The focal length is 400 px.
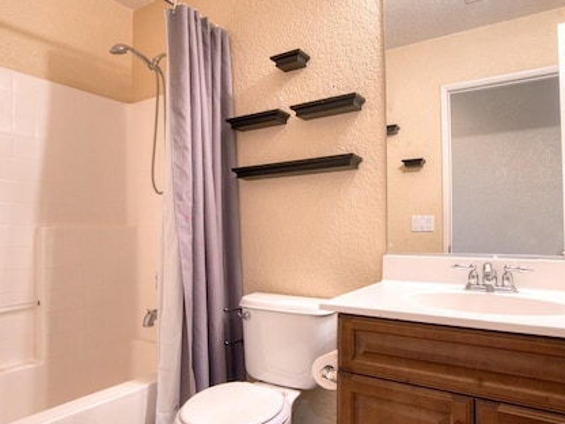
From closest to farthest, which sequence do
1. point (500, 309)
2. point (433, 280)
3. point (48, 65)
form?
point (500, 309) < point (433, 280) < point (48, 65)

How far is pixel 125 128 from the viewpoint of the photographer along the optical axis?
2.53 meters

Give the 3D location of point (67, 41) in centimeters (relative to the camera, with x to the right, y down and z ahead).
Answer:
(-121, -96, 225)

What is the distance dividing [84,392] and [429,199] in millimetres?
2009

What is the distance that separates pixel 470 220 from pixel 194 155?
116 cm

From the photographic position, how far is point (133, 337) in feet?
7.78

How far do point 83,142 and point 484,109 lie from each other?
203 centimetres

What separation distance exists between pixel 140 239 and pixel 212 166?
89 cm

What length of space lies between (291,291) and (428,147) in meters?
0.87

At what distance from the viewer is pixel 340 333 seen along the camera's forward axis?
116cm

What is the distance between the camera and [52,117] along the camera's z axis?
6.95ft

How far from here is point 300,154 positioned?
189 cm

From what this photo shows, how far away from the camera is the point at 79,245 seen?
2157mm

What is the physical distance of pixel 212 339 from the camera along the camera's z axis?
1.81 meters

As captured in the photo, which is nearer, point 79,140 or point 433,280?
point 433,280

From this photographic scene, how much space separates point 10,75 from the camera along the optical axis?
1949 mm

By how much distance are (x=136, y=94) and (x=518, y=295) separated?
7.74 feet

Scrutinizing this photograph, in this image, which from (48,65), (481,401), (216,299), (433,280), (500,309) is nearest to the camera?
(481,401)

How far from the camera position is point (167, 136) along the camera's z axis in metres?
1.75

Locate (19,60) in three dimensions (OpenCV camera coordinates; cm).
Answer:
(-134, -77, 203)

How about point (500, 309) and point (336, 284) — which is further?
point (336, 284)

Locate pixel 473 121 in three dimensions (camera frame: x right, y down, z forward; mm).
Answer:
(706, -333, 1522)
